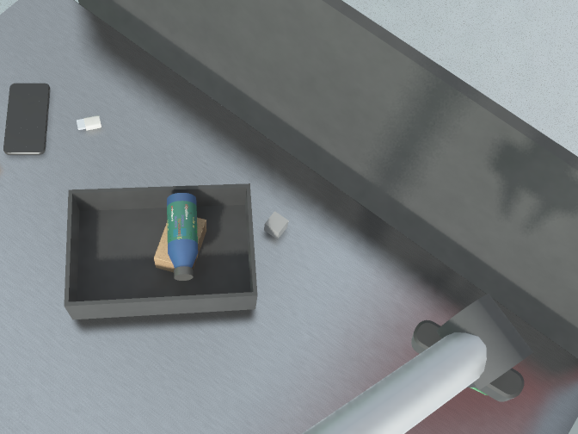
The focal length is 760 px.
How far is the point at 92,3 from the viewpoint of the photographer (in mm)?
1644

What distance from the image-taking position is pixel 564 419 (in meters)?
1.253

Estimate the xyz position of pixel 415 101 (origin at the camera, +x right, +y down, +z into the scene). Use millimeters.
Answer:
(196, -180, 1174)

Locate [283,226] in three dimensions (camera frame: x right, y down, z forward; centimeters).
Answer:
(-1.0, 1.6, 131.9)

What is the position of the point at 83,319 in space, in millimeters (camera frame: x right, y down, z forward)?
(-338, 167, 1254)

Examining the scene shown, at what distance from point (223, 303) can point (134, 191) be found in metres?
0.240

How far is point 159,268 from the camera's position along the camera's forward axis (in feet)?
4.248

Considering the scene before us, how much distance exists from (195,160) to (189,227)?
0.200 m

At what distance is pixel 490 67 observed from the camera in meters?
2.461

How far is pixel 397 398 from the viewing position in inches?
23.31

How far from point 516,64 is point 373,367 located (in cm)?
155.2

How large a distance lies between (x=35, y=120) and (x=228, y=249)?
427mm

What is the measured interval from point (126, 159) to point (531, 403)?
0.823m

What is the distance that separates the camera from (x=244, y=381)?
4.054ft

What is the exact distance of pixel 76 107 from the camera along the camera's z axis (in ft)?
4.634

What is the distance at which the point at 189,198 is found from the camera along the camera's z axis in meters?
1.254

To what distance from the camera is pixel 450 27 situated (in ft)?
8.245

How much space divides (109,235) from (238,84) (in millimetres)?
405
